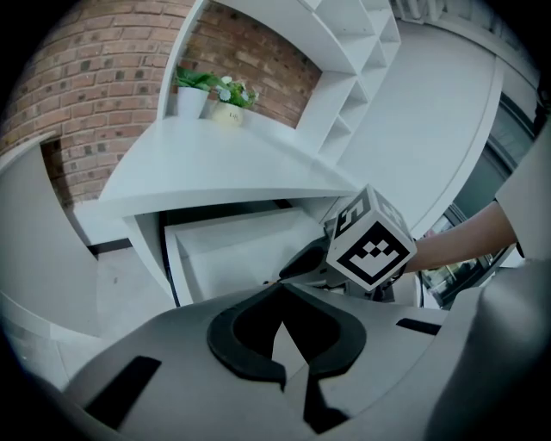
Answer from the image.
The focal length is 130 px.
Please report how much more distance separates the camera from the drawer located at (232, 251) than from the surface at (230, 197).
172 millimeters

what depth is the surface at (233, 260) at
264 millimeters

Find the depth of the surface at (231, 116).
407 millimeters

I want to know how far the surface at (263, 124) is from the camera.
596 millimeters

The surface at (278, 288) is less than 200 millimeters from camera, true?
Yes

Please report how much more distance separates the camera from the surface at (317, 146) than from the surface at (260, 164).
484 millimeters

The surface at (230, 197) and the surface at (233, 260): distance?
199 millimeters

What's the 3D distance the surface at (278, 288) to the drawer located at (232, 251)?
209 millimeters

